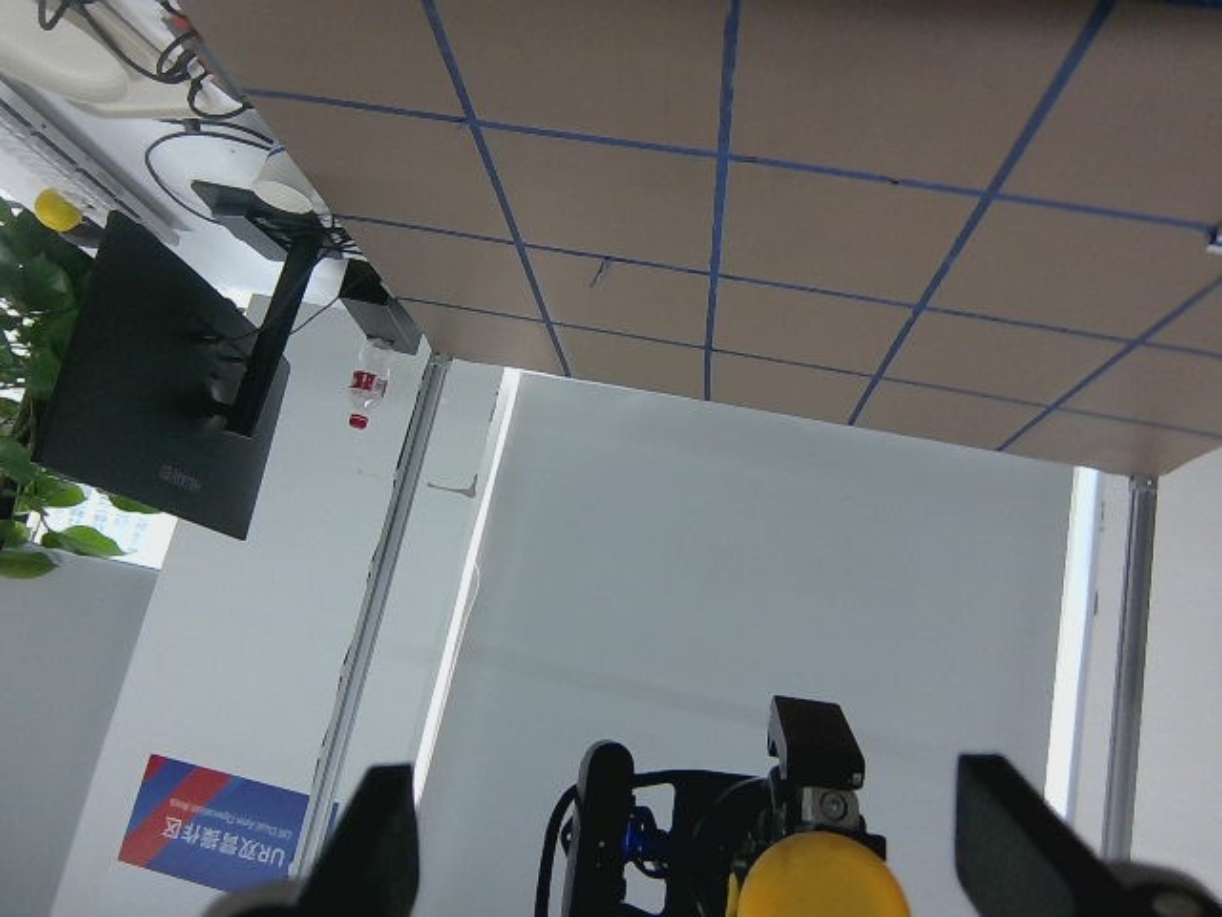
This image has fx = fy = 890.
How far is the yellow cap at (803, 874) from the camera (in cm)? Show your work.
Real span ≈ 4.5 cm
Edges: (747, 874), (890, 874)
Span in pixels = 890 - 747 = 143 px
Distance from the camera = focal length × real span / span in pixels = 890 × 4.5 / 143 = 28.0 cm
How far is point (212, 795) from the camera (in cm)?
248.7
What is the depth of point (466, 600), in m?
2.628
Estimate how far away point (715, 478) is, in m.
2.637
